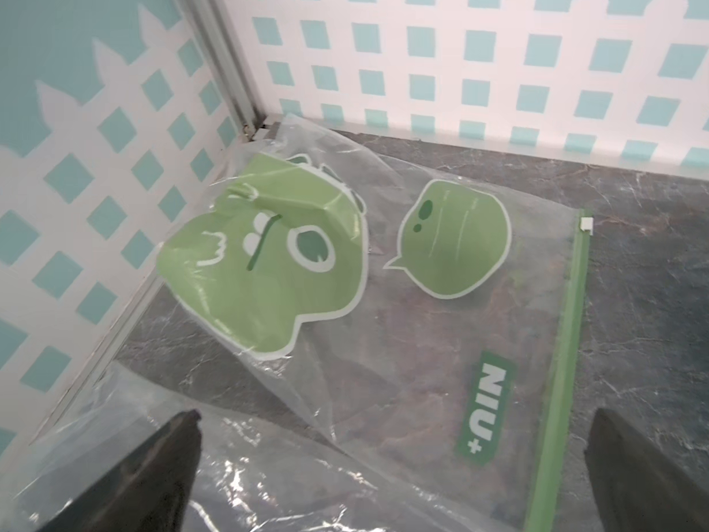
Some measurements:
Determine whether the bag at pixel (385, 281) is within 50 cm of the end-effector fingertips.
Yep
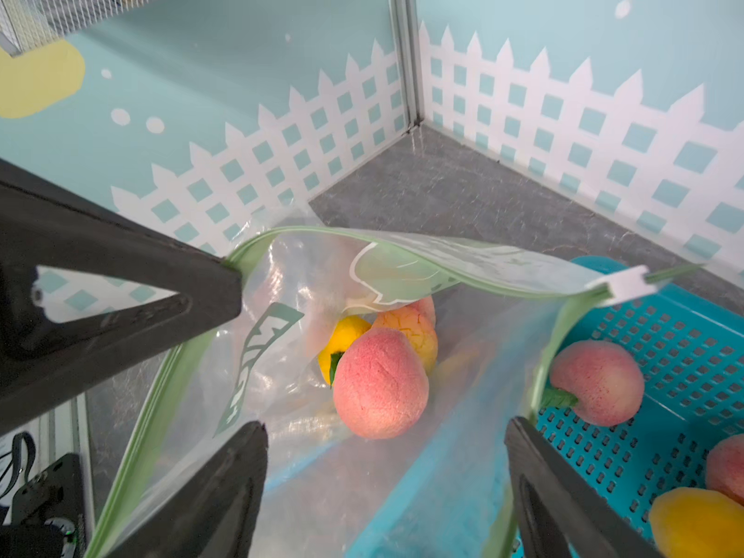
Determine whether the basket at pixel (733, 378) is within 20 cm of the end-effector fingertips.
Nope
